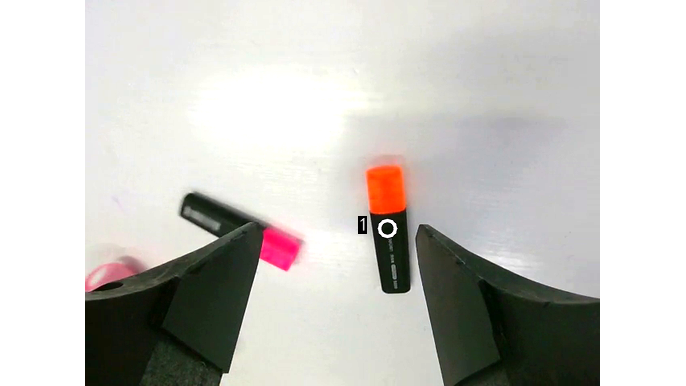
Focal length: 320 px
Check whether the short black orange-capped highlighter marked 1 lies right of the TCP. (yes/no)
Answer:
Yes
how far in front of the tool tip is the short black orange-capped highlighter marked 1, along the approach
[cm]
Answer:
4.9
